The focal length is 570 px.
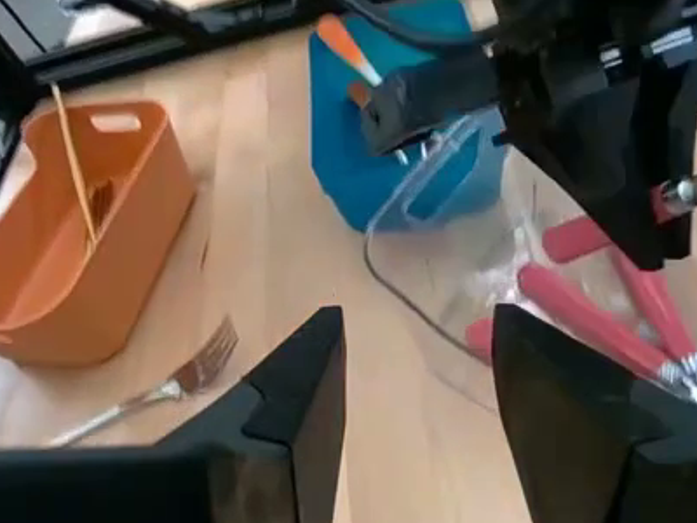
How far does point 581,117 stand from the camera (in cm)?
19.3

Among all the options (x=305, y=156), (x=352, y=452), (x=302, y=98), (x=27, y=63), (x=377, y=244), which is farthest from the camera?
(x=27, y=63)

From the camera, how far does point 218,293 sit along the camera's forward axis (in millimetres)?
411

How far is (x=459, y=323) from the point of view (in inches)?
13.70

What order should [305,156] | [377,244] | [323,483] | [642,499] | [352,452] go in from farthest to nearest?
[305,156], [377,244], [352,452], [323,483], [642,499]

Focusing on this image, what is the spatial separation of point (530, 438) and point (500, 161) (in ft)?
1.05

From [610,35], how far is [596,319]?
17.5 cm

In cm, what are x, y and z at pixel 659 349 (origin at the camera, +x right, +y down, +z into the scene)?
(16.7, 4.7, 30.1)

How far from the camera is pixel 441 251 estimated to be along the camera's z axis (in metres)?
0.38

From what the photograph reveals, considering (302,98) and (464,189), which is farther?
(302,98)

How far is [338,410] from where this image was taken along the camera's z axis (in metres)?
0.09

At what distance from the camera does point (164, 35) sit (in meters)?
0.63

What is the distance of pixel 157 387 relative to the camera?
37.2cm

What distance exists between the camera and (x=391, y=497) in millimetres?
298

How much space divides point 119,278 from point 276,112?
228mm

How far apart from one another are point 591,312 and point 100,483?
32.2cm

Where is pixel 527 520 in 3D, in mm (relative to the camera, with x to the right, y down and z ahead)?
(87, 126, 275)

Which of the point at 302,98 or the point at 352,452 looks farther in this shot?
the point at 302,98

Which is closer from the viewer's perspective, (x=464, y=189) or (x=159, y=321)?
(x=464, y=189)

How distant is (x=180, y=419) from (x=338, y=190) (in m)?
0.17

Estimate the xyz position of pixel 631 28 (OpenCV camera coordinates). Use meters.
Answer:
(0.096, -0.078, 0.186)

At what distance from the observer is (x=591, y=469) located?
0.07 meters

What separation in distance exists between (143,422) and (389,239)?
201mm
